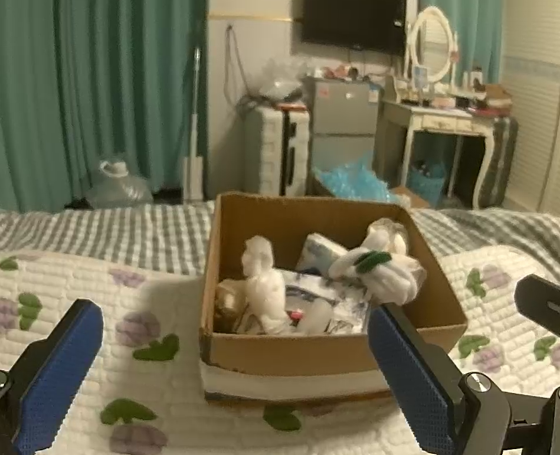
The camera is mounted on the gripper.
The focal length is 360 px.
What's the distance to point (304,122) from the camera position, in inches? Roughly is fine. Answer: 69 inches
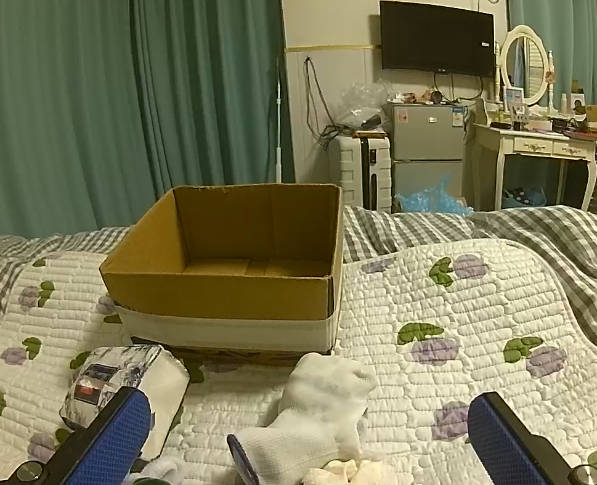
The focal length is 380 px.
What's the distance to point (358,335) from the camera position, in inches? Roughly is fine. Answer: 15 inches
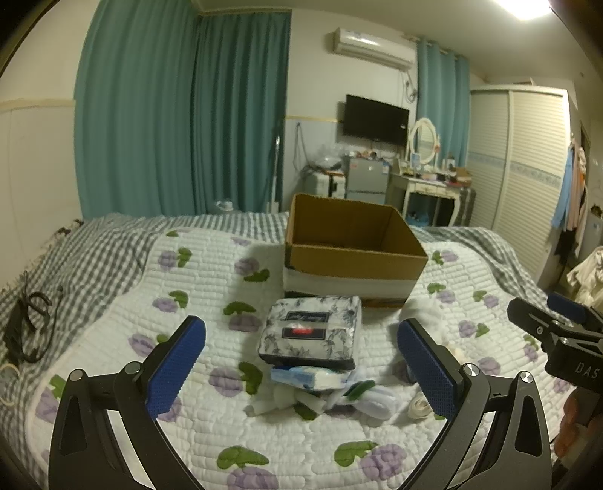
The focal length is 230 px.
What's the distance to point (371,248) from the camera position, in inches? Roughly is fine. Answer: 20 inches
